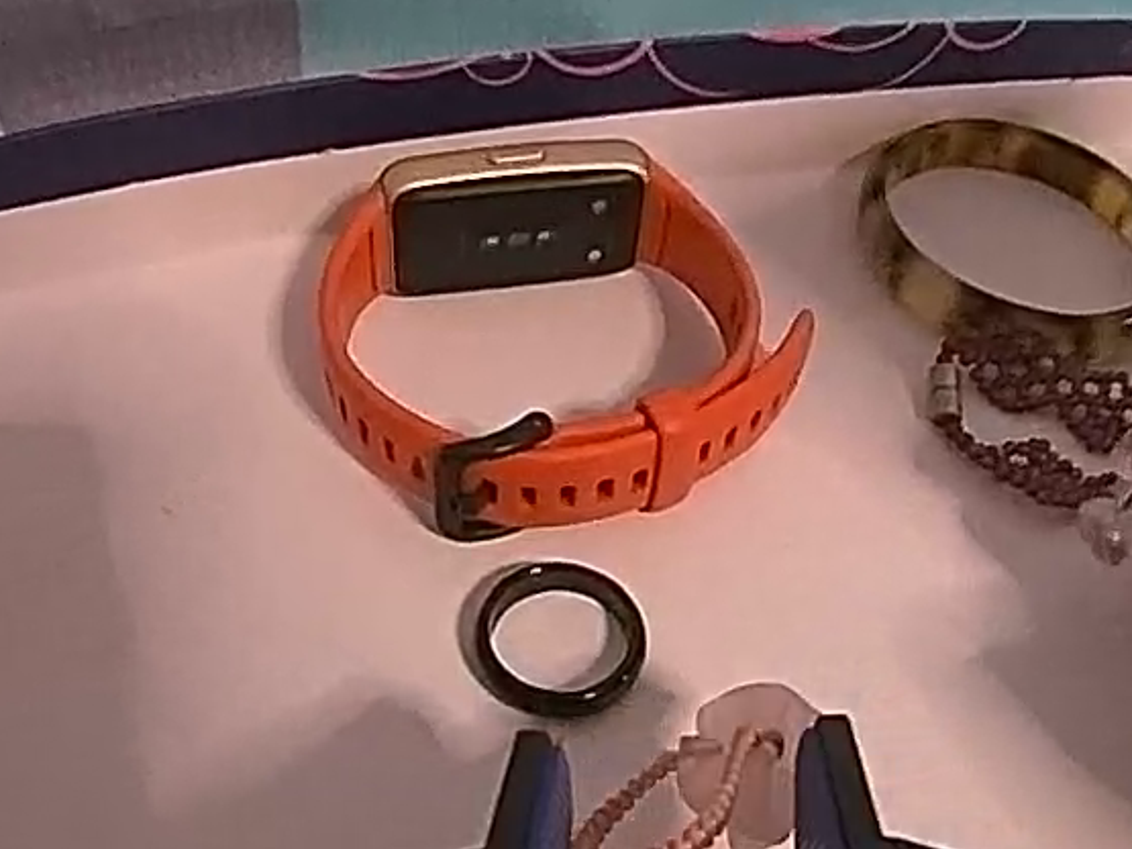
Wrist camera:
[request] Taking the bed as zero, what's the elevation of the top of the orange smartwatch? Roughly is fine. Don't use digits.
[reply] two centimetres
